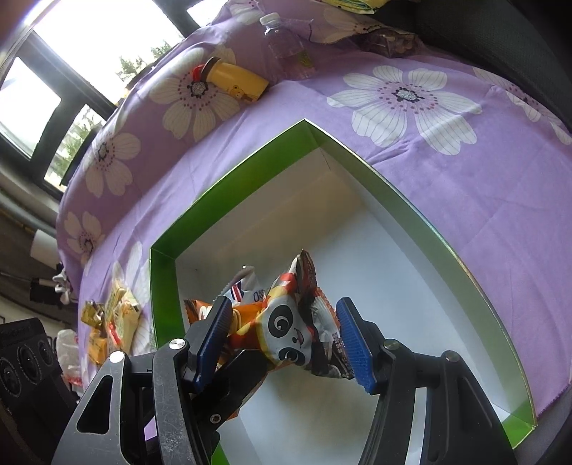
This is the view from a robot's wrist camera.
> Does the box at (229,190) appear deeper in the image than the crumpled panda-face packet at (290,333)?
yes
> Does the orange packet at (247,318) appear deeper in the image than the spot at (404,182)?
no
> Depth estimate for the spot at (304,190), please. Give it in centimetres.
approx. 22.6cm
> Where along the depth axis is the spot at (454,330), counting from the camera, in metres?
approx. 0.116m
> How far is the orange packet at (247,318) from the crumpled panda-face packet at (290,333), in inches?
approx. 1.0in
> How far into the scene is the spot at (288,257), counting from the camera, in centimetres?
approx. 20.5cm
